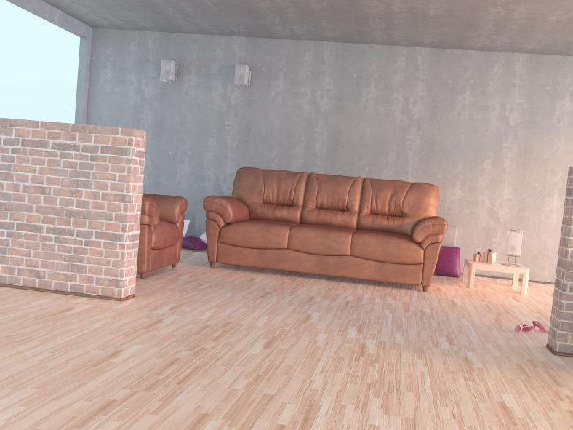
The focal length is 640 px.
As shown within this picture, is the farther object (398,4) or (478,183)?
(478,183)

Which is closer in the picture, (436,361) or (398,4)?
(436,361)

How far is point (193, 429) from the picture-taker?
80.0 inches

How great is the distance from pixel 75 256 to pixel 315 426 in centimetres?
239

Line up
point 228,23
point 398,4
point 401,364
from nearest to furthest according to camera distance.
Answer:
point 401,364 → point 398,4 → point 228,23

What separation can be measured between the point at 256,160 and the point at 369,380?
5.04 m

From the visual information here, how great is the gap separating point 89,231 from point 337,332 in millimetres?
1649

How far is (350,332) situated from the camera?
3648 millimetres

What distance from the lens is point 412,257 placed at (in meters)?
5.52

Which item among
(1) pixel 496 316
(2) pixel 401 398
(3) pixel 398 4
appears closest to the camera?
(2) pixel 401 398

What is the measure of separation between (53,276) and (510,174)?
4996 mm

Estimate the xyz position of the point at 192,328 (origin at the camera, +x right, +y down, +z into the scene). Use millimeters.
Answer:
(-499, 602, 3420)

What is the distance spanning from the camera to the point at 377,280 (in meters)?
5.60

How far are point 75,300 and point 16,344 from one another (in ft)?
3.51

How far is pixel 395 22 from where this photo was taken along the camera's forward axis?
6.26 metres

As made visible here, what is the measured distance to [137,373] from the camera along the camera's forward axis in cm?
256

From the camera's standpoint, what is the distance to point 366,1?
18.6ft

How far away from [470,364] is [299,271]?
270cm

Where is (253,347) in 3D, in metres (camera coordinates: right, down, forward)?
(-0.16, 0.65, 3.13)

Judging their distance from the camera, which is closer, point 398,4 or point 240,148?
point 398,4

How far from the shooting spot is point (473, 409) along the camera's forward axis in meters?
2.47

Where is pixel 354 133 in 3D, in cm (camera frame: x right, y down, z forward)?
(77, -92, 734)

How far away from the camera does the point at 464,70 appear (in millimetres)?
7102
